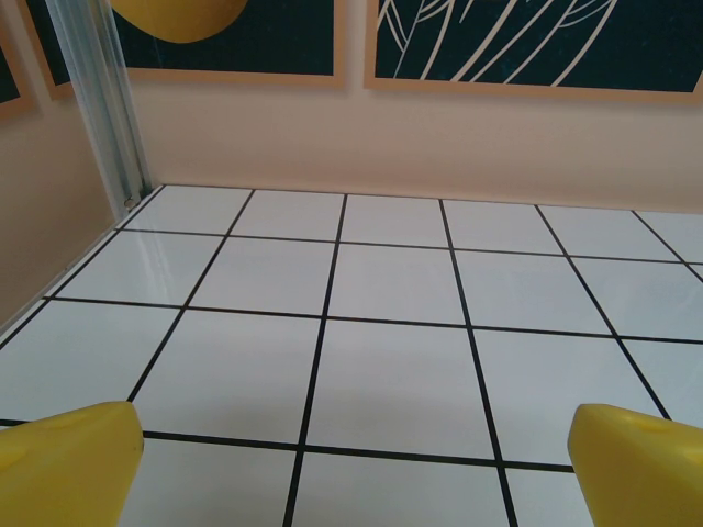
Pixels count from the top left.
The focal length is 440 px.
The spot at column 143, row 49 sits 43.9 cm from the camera.
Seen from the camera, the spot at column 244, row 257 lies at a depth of 36.2 cm.
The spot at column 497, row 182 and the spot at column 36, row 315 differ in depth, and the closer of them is the spot at column 36, row 315.
